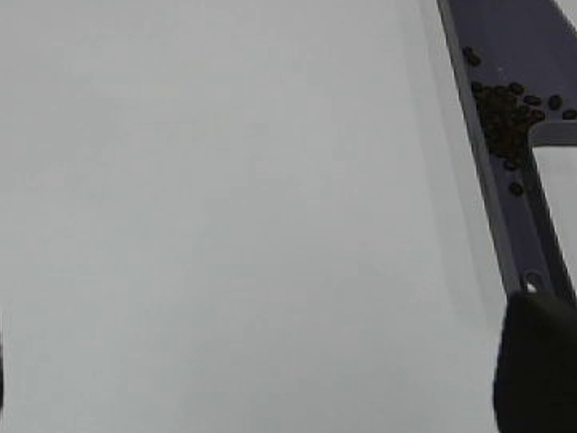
**Question:** please estimate depth for pixel <58, 42>
[cm] Leave out the unit.
**Answer:** 53.1

**Question:** Which has the larger distance to the camera, pixel <99, 305> or pixel <0, 74>?
**Answer:** pixel <0, 74>

**Question:** Range to the dustpan near <536, 63>? [cm] Leave out the unit.
**Answer:** 53.0

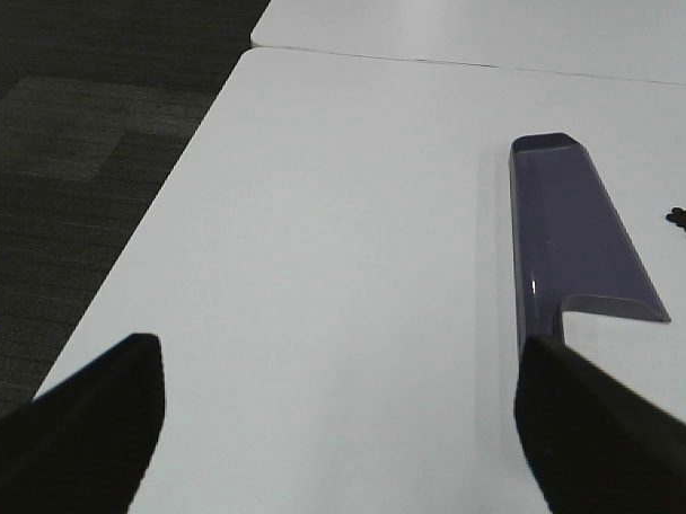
**Question:** please estimate depth for pixel <642, 468>
[cm] Leave out the unit.
**Answer:** 7.9

**Question:** Range to pixel <208, 207>? [cm] Leave out the unit.
**Answer:** 50.2

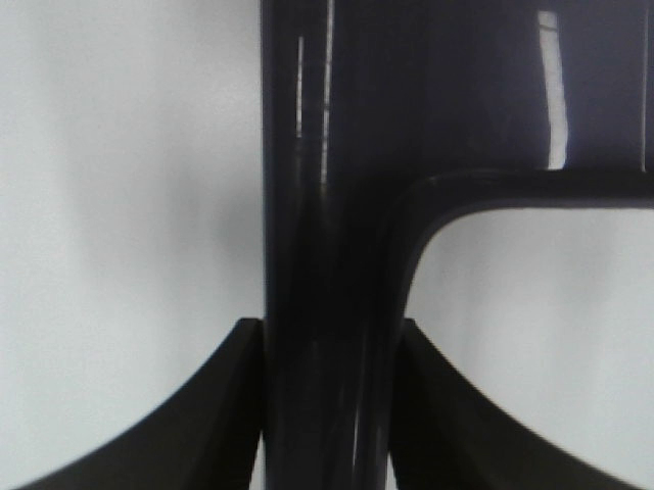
**Question:** please estimate depth for pixel <205, 196>
[cm] Leave out the unit.
**Answer:** 16.2

**Question:** Range to pixel <183, 197>? [cm] Leave out the unit.
**Answer:** 16.2

